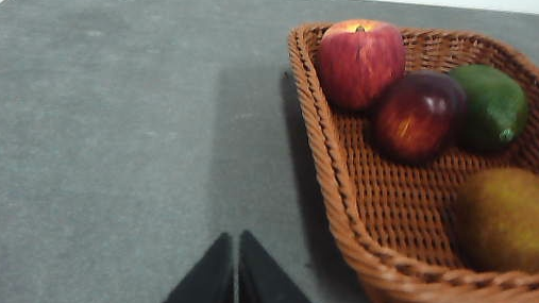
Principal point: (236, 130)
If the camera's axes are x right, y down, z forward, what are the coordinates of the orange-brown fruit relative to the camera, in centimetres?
(13.8, 4.4, 24.1)
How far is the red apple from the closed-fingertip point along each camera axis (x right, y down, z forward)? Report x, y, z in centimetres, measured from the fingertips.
(9.2, -8.1, 23.8)
